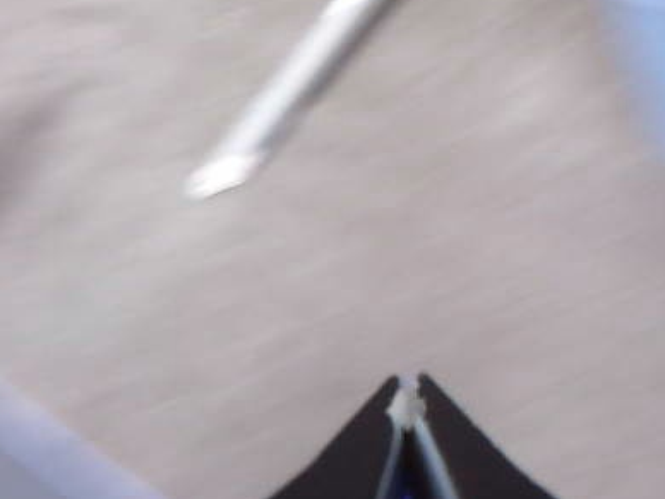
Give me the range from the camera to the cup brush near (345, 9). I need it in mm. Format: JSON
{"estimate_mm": 418}
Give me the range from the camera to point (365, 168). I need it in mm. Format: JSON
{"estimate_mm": 380}
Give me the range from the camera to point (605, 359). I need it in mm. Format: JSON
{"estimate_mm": 285}
